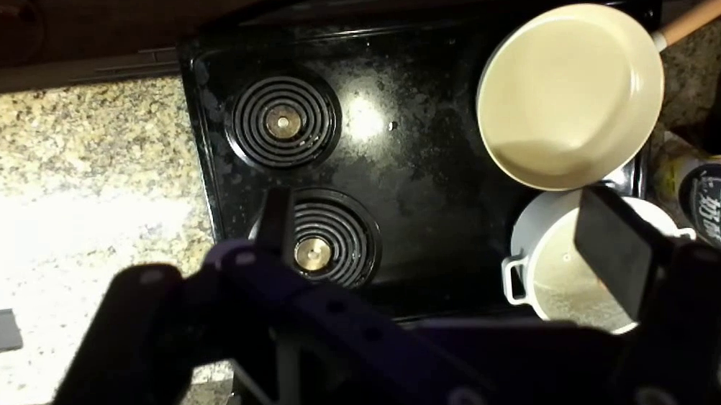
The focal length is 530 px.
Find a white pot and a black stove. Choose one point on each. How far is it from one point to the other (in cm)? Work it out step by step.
White pot: at (565, 296), depth ≈ 86.2 cm
Black stove: at (332, 101), depth ≈ 84.1 cm
Gap in the image plane ≈ 49.4 cm
Depth gap = 86.2 - 84.1 = 2.1 cm
Straight-line distance = √(gap in the image plane² + depth gap²) = √(49.4² + 2.1²) = 49.4 cm
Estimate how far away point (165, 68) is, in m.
0.890
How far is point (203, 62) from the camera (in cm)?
80.2
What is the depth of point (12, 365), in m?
0.990
